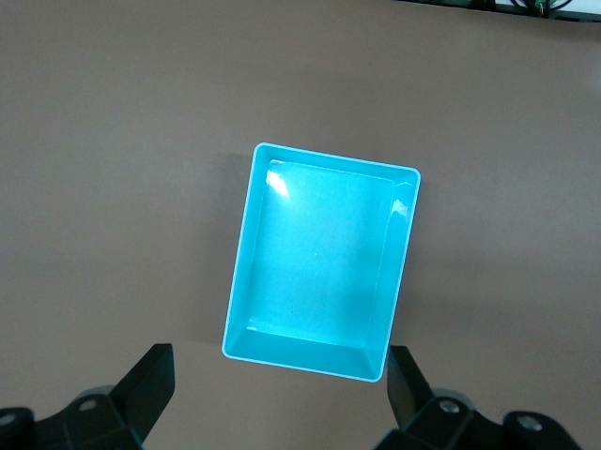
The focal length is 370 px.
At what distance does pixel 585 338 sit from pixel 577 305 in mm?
63

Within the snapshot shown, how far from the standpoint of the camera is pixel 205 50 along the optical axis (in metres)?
0.61

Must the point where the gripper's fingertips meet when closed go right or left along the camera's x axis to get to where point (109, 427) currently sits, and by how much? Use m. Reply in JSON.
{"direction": "left", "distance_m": 0.042}

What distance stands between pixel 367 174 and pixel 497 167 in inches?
8.80

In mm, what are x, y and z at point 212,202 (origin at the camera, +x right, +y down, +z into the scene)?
(-156, -45, 624)

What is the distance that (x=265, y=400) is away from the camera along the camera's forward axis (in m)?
0.65

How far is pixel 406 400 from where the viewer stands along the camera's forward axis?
122 millimetres

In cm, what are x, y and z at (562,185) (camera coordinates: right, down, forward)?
(44.7, -7.6, 62.1)

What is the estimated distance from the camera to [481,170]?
0.62 meters

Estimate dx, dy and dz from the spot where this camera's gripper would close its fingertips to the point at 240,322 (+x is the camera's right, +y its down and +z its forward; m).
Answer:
(-0.095, 0.096, 0.447)

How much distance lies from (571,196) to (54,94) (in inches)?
35.45

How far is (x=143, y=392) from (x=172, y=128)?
22.30 inches

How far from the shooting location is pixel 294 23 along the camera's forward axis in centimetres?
60.4

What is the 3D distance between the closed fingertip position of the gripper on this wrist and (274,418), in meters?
0.56

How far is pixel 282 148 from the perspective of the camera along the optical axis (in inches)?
20.70

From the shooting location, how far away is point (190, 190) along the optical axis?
2.042 feet

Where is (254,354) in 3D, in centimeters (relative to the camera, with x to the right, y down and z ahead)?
(-7.6, 19.4, 55.8)

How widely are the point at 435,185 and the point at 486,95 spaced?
0.572 feet

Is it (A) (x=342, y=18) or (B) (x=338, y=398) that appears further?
(B) (x=338, y=398)

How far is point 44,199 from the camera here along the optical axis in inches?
24.51

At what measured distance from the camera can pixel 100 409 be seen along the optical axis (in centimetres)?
10.6

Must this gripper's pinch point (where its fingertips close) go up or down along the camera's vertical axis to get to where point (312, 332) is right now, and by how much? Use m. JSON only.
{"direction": "down", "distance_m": 0.120}

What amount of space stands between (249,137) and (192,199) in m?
0.14
